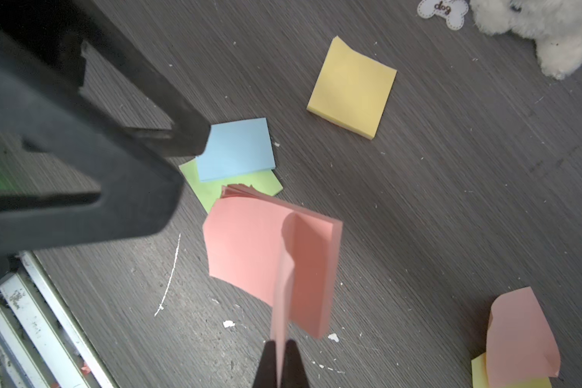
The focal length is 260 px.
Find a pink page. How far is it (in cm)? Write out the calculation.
Location: (523, 356)
Edge pixels: (486, 343), (550, 330)
Apparent span = √((550 − 486)² + (343 − 330)²) = 65 px
True span ≈ 6.5 cm
Depth = focal length × true span / apparent span = 260 × 6.5 / 65 = 26.0 cm
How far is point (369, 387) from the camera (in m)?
0.250
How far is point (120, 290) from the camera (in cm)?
25.4
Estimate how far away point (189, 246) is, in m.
0.260
